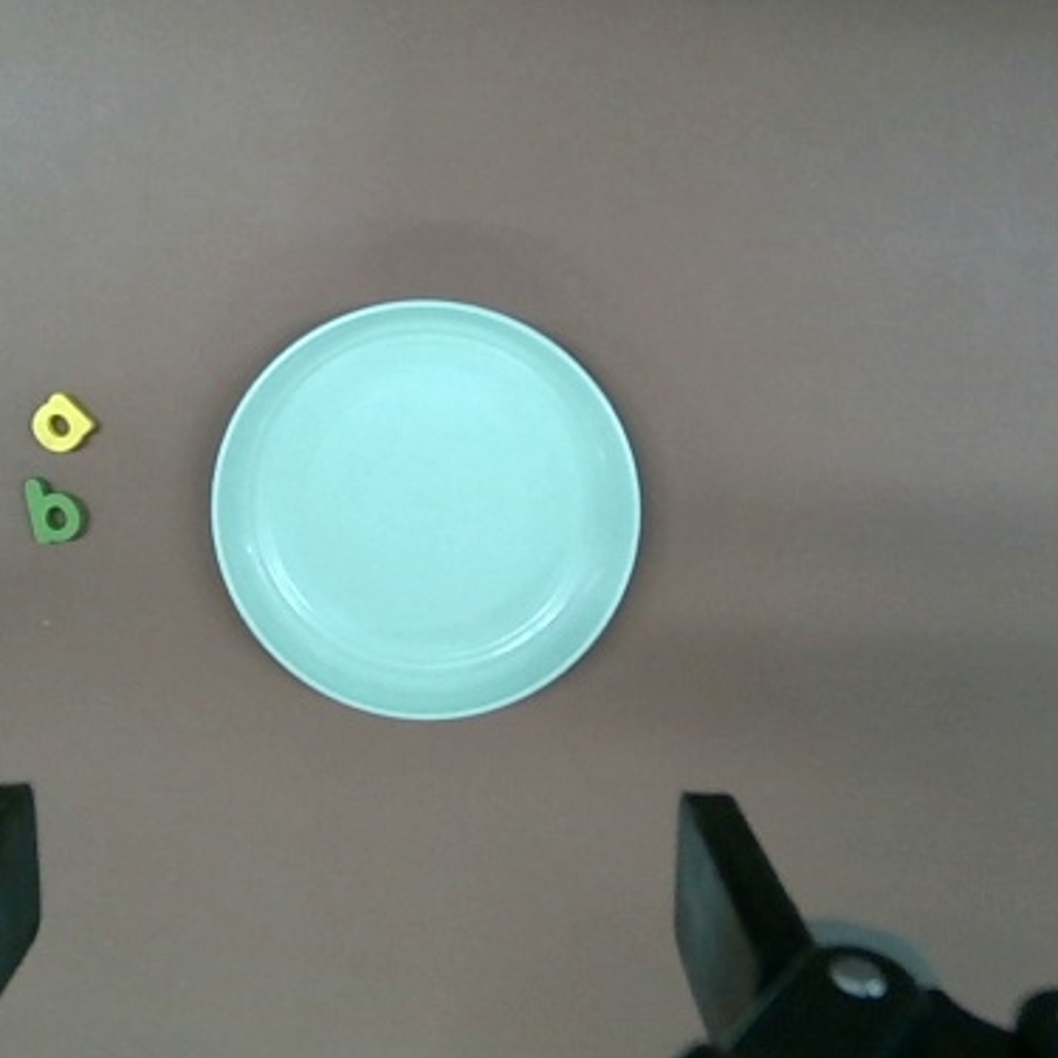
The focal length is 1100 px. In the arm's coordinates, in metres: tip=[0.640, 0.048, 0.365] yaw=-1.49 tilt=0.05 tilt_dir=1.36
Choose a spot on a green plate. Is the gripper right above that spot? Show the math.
Green plate: pixel (430, 512)
Where the gripper would land: (445, 467)
Error right in the picture ≈ -0.008 m
Error up in the picture ≈ -0.022 m
Picture right, in the arm's axes = (cos(yaw), sin(yaw)) = (cos(-1.49), sin(-1.49)) = (0.081, -0.997)
Picture up, in the arm's axes = (-sin(yaw), cos(yaw)) = (0.997, 0.081)
Move = error right × picture right + error up × picture up = -0.008 × (0.081, -0.997) + (-0.022) × (0.997, 0.081) = (-0.023, 0.006) m
New position = tip + move = (0.640, 0.048) + (-0.023, 0.006) = (0.617, 0.054) m
Length of the move = √((-0.023)² + 0.006²) = 0.024 m
Lined up (within 0.02 m)? 0.024 ≥ 0.02, so no
